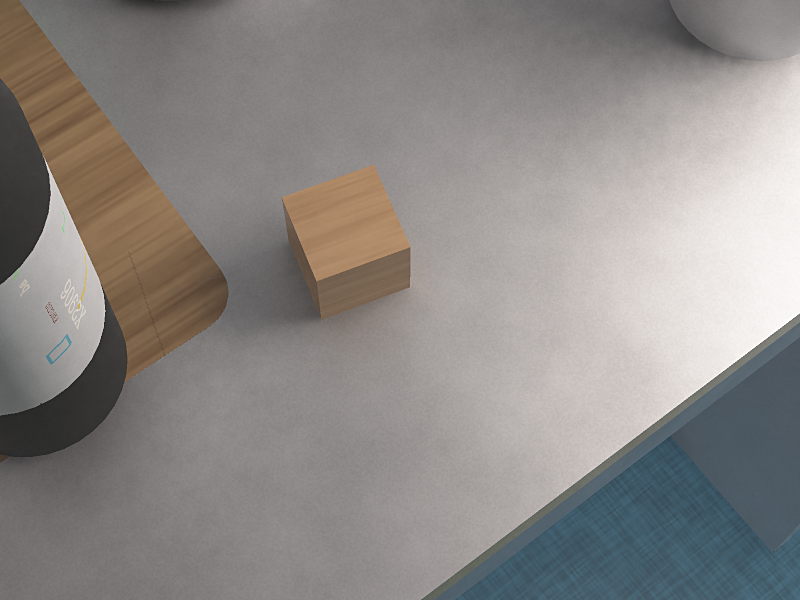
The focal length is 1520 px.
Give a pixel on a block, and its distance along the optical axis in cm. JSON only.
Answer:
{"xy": [347, 241], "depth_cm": 46.5}

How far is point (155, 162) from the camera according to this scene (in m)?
0.51

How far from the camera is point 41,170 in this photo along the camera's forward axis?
0.37m

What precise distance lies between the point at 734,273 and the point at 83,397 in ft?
0.69

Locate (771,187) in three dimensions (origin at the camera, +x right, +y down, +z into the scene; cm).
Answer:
(12.4, -3.7, 50.7)

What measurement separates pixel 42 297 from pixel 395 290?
135 mm

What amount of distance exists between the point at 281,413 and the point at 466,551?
72mm

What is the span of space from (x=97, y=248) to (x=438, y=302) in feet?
0.37

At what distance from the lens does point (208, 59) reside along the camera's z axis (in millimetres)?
526

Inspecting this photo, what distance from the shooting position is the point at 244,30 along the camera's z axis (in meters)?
0.53

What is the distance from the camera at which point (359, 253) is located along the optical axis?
0.46 meters

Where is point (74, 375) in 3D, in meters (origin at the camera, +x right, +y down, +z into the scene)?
(-0.093, 0.022, 0.435)

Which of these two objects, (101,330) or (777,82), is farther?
(777,82)

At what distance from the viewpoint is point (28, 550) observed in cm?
45.9

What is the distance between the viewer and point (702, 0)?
1.650 ft

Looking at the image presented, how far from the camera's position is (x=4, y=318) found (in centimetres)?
38.1

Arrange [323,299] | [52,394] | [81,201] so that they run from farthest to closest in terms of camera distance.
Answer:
[81,201]
[323,299]
[52,394]
